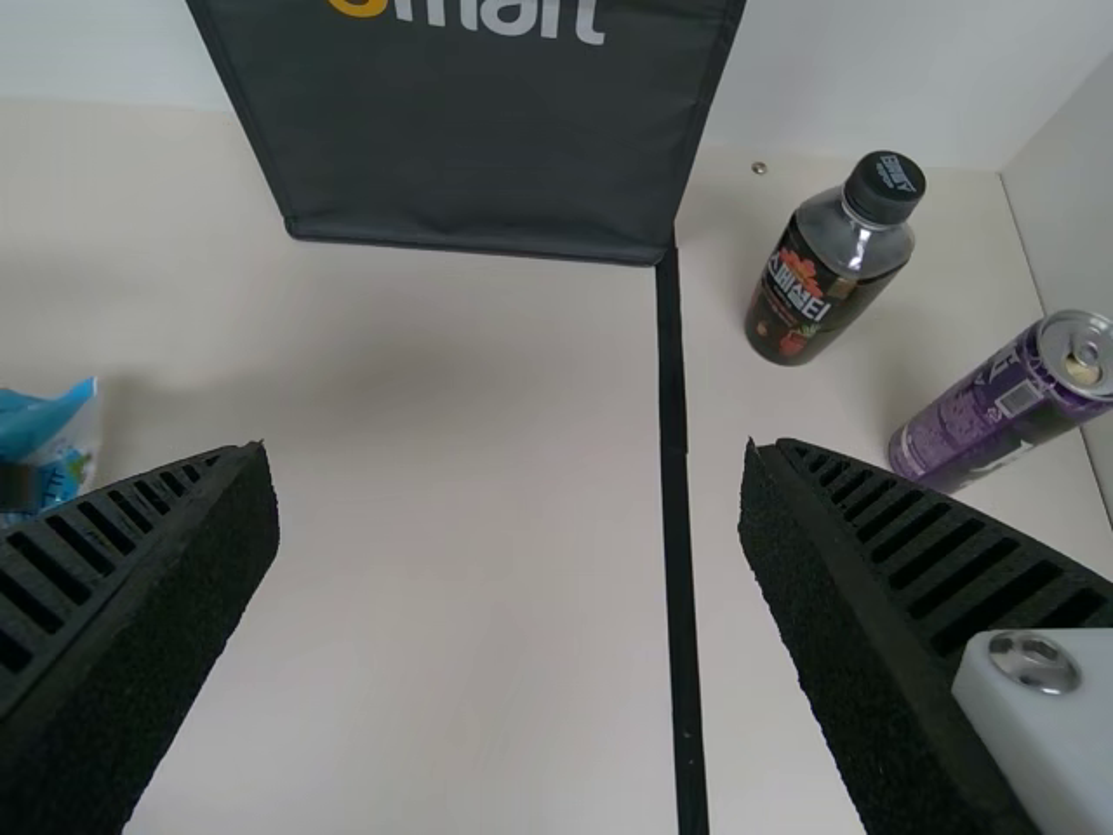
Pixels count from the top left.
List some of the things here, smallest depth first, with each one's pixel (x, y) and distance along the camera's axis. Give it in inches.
- purple beverage can: [1056, 376], 13.7 in
- dark plastic bottle: [842, 246], 15.9 in
- black fabric bag: [538, 127], 16.9 in

